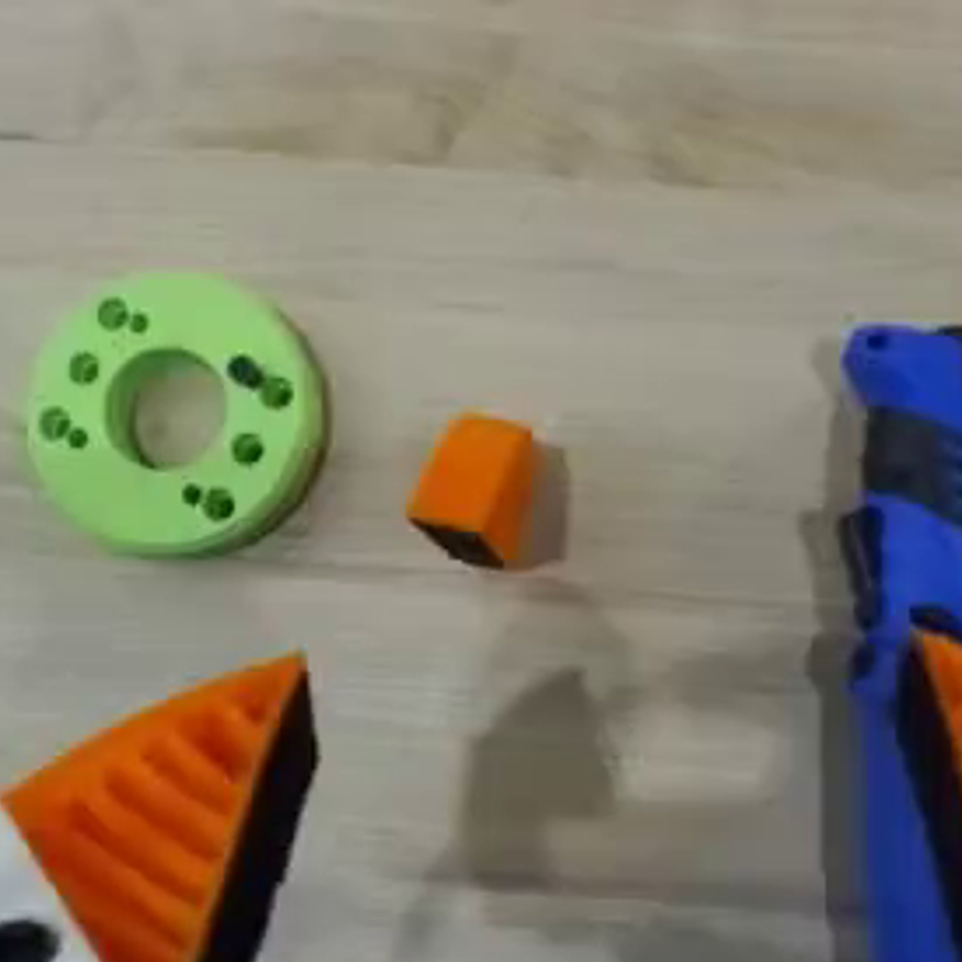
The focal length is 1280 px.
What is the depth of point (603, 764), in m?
0.398
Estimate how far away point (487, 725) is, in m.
0.400
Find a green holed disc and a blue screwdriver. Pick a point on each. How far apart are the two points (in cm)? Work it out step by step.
Green holed disc: pixel (197, 508), depth ≈ 39.0 cm
Blue screwdriver: pixel (935, 526), depth ≈ 36.3 cm
Gap across the image ≈ 21.7 cm
Depth gap = 39.0 − 36.3 = 2.7 cm
Distance = √(gap across the image² + depth gap²) = √(21.7² + 2.7²) = 21.9 cm
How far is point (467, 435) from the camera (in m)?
0.345
